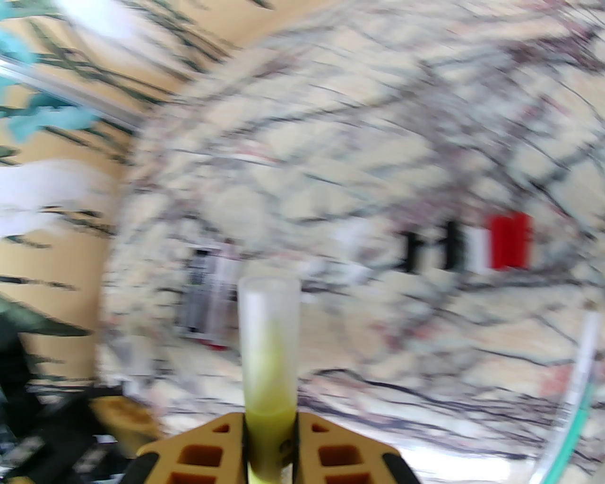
- Any idea how far point [317, 91] is from point [23, 265] in centimeters?
- 70.1 centimeters.
- Any idea how far point [500, 211] is from point [477, 150] in centimeters?
- 5.6 centimeters.
- Any idea how far point [33, 74] is from point [387, 464] in centimeters?
- 92.6 centimeters.
- In this picture, how far from the camera is point [204, 353] in centimeters?
- 37.3 centimeters.
- Compute the depth of point [23, 265] in camera coordinates. [centimeters]
- 55.3 centimeters.
- How much farther away does point [33, 74] sit than point [317, 91] in centimeters?
- 17.4 centimeters.
